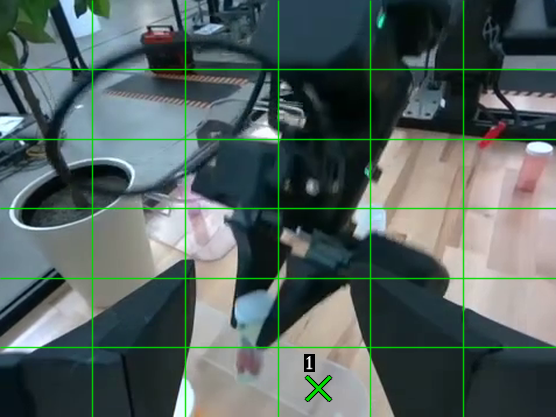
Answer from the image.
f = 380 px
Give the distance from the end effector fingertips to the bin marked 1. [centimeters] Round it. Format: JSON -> {"answer_cm": 27}
